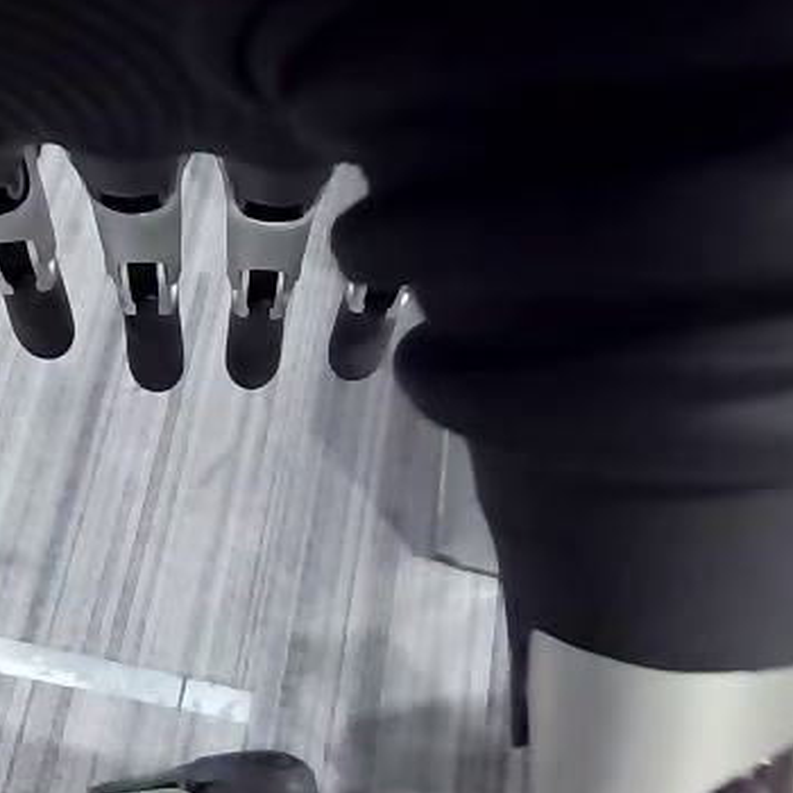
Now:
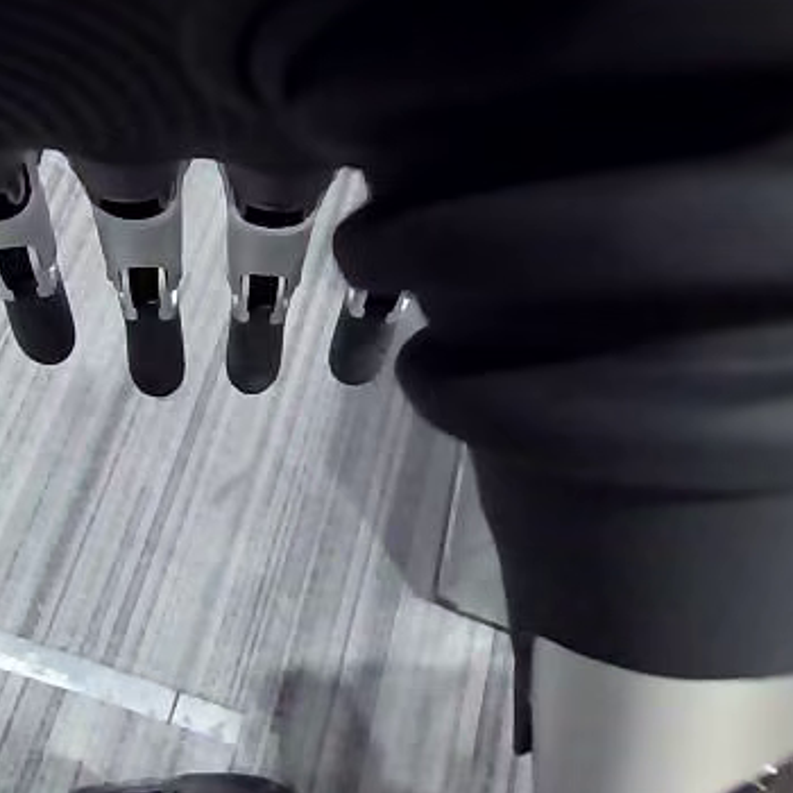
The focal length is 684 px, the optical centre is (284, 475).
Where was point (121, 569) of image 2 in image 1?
[115, 564]
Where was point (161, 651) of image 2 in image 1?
[164, 639]
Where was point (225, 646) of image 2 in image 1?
[227, 628]
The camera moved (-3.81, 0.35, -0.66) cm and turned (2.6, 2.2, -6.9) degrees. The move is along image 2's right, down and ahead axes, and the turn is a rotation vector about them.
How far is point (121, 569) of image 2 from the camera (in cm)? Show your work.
Same point in image 1: (115, 564)
Lens distortion: small
With the camera's turn undone = (115, 564) rotated by (-2.6, -2.2, 6.9) degrees = (74, 574)
Shift in x = 74 − 121 = -47 px
Pixels from centre = 74 − 284 = -210 px
Depth = (focal length × move right − pixels from centre × move ahead) ÷ shift = (684 × (-3.81) − (-210) × (-0.66)) ÷ (-47) = (-2606.04 − 138.6) ÷ (-47) = -2744.64 ÷ (-47) = 58.4 cm
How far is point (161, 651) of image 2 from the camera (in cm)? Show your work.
Same point in image 1: (164, 639)
Lens distortion: small
With the camera's turn undone = (164, 639) rotated by (-2.6, -2.2, 6.9) degrees = (114, 656)
Shift in x = 114 − 161 = -47 px
Pixels from centre = 114 − 284 = -170 px
Depth = (focal length × move right − pixels from centre × move ahead) ÷ shift = (684 × (-3.81) − (-170) × (-0.66)) ÷ (-47) = (-2606.04 − 112.2) ÷ (-47) = -2718.24 ÷ (-47) = 57.8 cm
